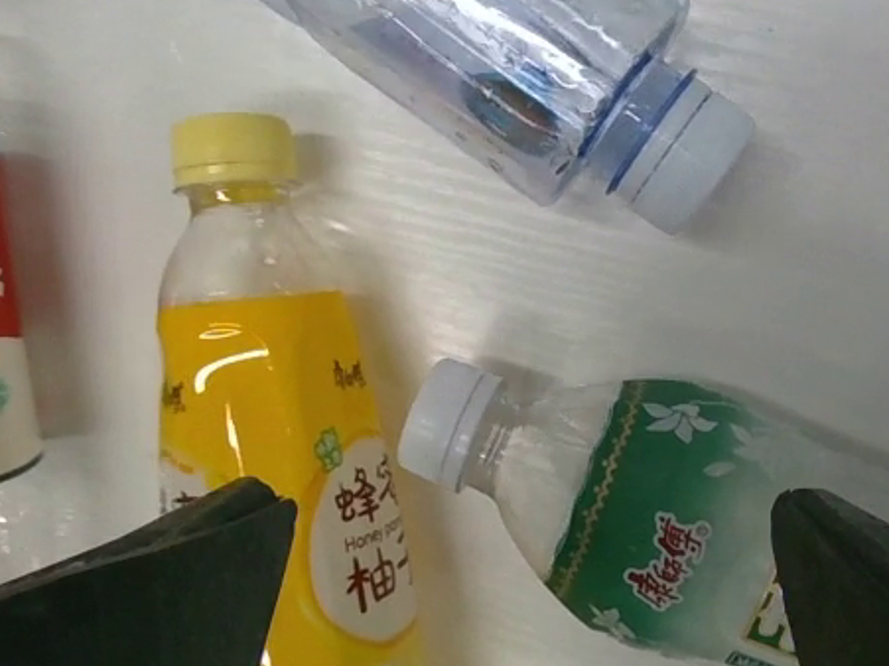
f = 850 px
Query: If a pointer landed on the yellow cap at pixel (x=231, y=148) when it was meant for the bottle at pixel (x=503, y=22), which direction would correct it, right or left?
Result: right
Query: Suppose someone mistakenly exchanged the positions of the yellow cap at pixel (x=231, y=148) and the bottle at pixel (x=503, y=22). Would the yellow cap at pixel (x=231, y=148) end up on the right or left of the bottle at pixel (x=503, y=22) from this camera's view?
Result: right
